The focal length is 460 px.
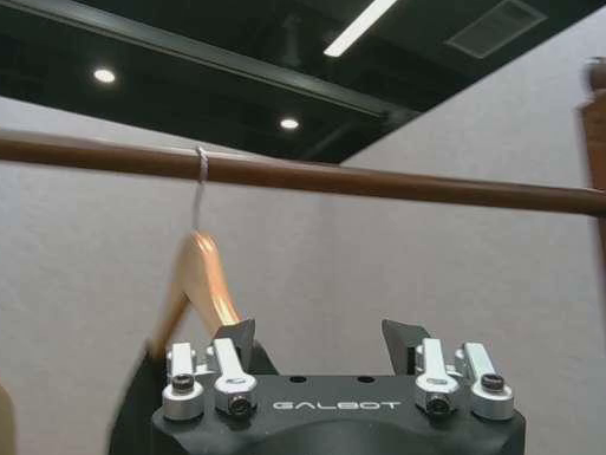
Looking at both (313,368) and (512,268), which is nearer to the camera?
(512,268)

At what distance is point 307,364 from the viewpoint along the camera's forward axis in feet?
4.134

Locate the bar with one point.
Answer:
(399,183)

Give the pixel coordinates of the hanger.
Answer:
[194,280]

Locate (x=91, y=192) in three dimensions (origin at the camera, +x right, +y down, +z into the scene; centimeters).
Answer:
(-46.0, -7.7, 100.0)

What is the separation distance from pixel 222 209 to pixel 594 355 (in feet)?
2.778

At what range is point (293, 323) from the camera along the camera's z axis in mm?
1246

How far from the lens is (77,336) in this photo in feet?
3.149

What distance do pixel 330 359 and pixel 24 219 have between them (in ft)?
2.722

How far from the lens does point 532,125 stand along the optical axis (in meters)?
0.894

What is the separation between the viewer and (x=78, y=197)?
0.985 meters

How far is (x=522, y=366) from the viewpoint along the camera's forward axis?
0.826 meters

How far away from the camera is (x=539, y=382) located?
80.3 cm

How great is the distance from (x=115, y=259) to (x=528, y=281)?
84.6cm

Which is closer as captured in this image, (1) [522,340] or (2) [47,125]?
(1) [522,340]

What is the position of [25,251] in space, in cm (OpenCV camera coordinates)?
(-56.5, 4.8, 92.9)

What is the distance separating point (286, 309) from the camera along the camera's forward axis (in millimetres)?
1247

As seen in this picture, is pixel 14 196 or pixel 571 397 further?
pixel 14 196

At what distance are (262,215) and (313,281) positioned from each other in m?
0.237
